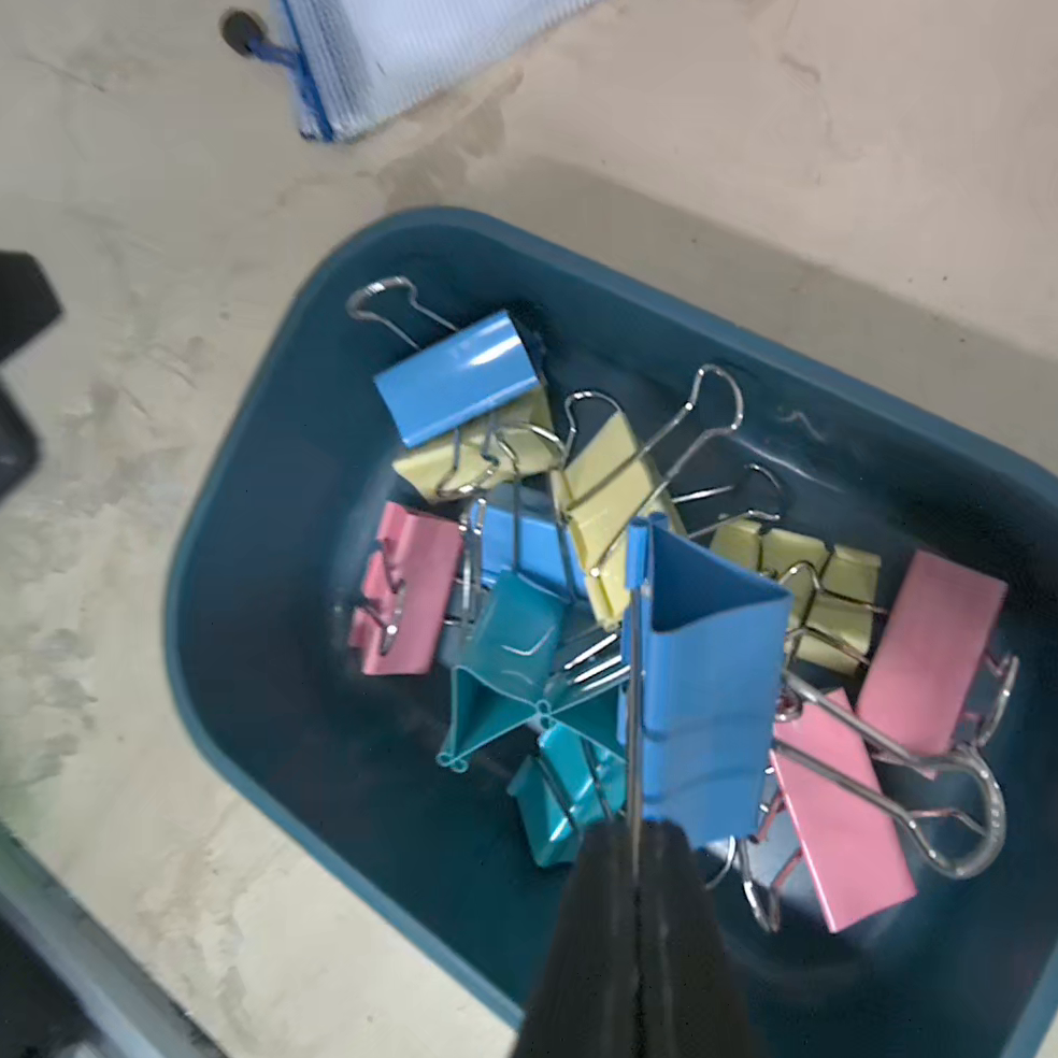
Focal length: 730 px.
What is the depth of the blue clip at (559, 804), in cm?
21.9
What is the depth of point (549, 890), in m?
0.211
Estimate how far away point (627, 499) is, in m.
0.207
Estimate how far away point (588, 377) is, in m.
0.258
